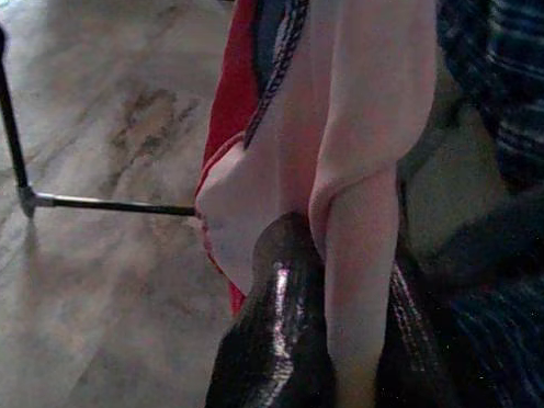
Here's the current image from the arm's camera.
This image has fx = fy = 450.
- Depth of the point at (x=109, y=172) minus depth of the point at (x=128, y=310) (centimetres)?
- 11.4 cm
- Need the closer of the point at (x=111, y=64) and the point at (x=318, y=40) to the camera.
- the point at (x=318, y=40)
- How far is the point at (x=1, y=273) from where the picture was taken (centimetres)?
- 67.3 cm
- What depth would a depth sensor at the camera report for the point at (x=45, y=378) (centimetres)?
- 60.8 cm
- How much is the distance from the point at (x=45, y=378) to the point at (x=318, y=40) (centimetres)?
- 67.6 cm
- Depth of the point at (x=119, y=74) from the viewer (centimetres)?
- 89.3 cm
